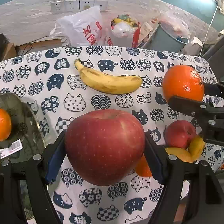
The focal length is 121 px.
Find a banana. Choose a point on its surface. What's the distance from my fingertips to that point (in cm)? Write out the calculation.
Where the fingertips would meet: pixel (104, 132), depth ≈ 13.1 cm
Banana: pixel (109, 81), depth ≈ 22.6 cm
Forward = object depth - fingertip depth = 22.6 - 13.1 = 9.5 cm
Right of the fingertips ≈ 1.0 cm
Down from the fingertips ≈ -7.3 cm
Total distance = √(forward² + right² + down²) = √(9.5² + 1.0² + (-7.3)²) = 12.0 cm
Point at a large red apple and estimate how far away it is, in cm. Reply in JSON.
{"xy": [104, 146], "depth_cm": 7.3}
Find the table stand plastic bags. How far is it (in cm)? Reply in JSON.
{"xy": [83, 27], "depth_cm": 54.6}
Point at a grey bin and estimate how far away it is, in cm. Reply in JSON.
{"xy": [169, 39], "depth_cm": 60.0}
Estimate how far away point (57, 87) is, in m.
0.220
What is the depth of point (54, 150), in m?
0.079
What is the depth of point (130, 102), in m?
0.259
